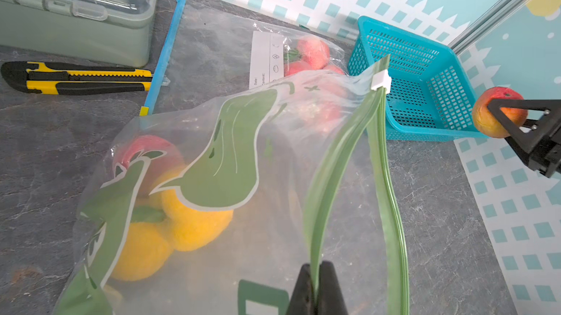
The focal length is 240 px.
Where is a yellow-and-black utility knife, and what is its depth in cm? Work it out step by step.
Position in the image: (31, 77)
Endpoints: (75, 95), (76, 64)
Apparent size = √((76 - 75)² + (95 - 64)²) = 31 px
True size ≈ 4.0 cm
Depth = focal length · true size / apparent size = 240 · 4.0 / 31 = 31.0 cm
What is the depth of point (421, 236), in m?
0.496
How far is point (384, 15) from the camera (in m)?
0.642
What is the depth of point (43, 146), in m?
0.278
